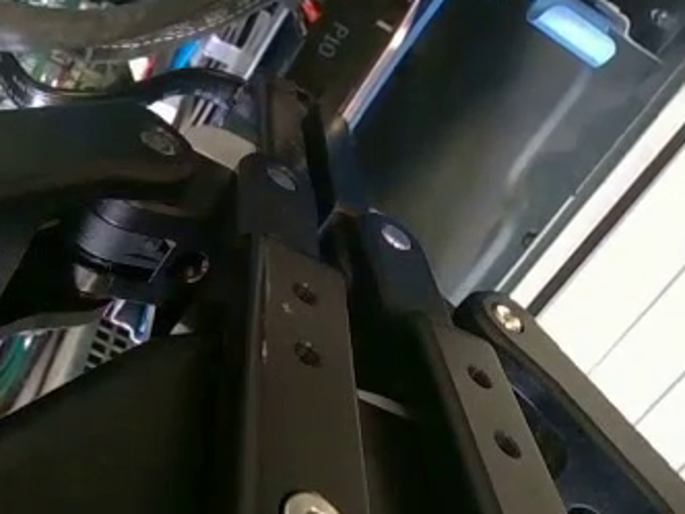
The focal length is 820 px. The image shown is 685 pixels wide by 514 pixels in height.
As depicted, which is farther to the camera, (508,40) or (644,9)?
(508,40)

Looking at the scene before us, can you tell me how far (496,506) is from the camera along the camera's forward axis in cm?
7.9

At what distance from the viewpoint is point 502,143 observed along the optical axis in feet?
0.69

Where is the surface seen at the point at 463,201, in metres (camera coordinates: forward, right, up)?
(0.215, 0.031, 0.015)

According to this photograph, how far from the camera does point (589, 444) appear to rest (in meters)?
0.11

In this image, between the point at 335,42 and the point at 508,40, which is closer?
the point at 335,42

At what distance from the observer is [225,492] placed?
0.228 feet

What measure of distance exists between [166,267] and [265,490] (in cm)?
5.0

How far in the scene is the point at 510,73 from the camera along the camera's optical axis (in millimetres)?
220

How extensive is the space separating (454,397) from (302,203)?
0.04m

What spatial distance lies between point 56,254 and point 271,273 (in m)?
0.03

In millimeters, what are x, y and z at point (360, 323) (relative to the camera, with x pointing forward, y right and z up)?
(113, 2, -9)

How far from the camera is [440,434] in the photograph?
0.295 feet

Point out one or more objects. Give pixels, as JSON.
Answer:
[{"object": "flat black disk wire", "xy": [118, 13]}]

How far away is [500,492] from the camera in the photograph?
0.08 m

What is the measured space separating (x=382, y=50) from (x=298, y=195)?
58mm

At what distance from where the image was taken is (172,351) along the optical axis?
88mm

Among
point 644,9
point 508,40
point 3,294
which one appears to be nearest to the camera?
point 3,294
